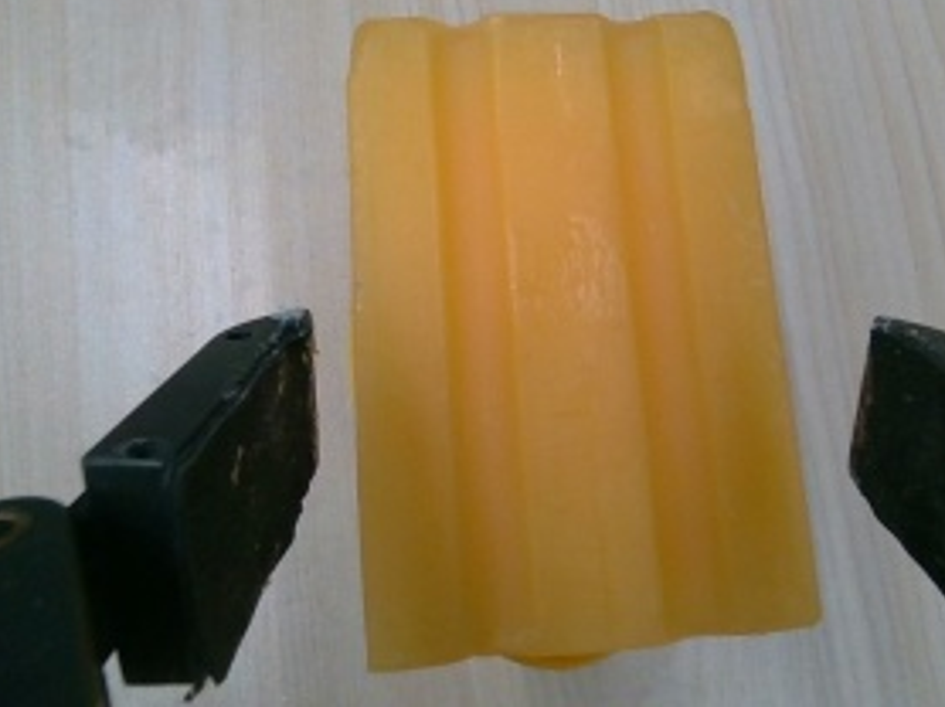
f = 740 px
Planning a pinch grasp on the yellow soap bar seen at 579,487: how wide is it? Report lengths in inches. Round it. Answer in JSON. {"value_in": 3}
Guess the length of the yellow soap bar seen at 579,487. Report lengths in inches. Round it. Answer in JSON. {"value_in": 4}
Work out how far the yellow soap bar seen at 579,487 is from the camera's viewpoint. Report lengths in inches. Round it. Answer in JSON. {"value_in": 5}
